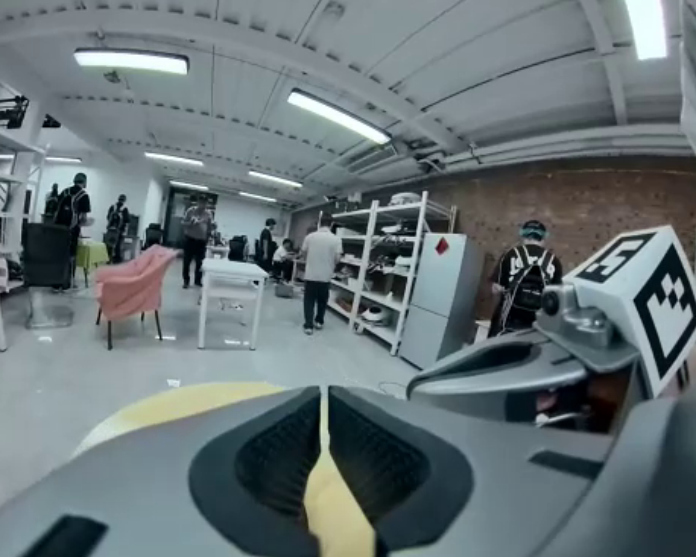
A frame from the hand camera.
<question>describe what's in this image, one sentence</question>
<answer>A wide-angle view past a gray and black gripper into a large workshop with several people, white tables, shelving and chairs under long ceiling lights.</answer>
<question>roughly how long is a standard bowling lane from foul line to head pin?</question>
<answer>60 feet, about 18.3 m</answer>
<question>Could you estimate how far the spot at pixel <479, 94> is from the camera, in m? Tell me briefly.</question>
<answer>About 1.74 m from the camera.</answer>
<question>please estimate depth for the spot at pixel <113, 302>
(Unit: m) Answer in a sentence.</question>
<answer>It's 1.31 m away.</answer>
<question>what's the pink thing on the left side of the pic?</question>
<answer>a pink armchair</answer>
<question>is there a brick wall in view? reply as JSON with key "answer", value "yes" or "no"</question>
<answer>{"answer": "yes"}</answer>
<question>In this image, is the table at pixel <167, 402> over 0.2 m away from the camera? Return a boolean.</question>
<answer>True</answer>
